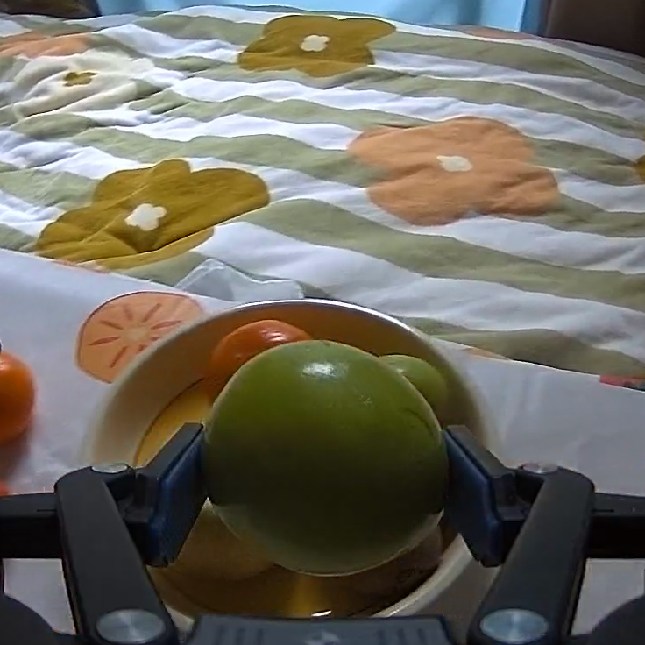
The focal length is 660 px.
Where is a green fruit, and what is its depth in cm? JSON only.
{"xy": [322, 450], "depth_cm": 11.4}
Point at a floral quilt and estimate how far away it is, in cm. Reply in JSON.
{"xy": [522, 196], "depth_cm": 81.9}
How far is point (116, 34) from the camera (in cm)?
125.8
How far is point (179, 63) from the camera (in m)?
1.180
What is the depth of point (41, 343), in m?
0.403
